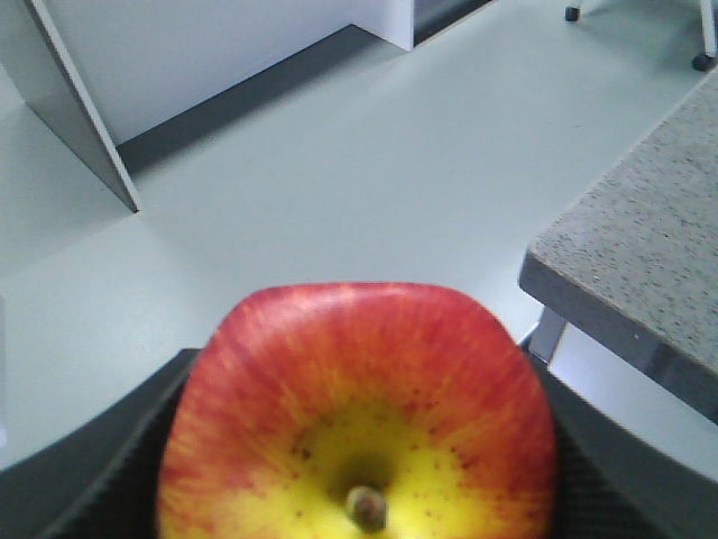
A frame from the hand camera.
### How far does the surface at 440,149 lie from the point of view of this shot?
1.67m.

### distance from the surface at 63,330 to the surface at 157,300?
0.22m.

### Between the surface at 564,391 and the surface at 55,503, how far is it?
0.08m.

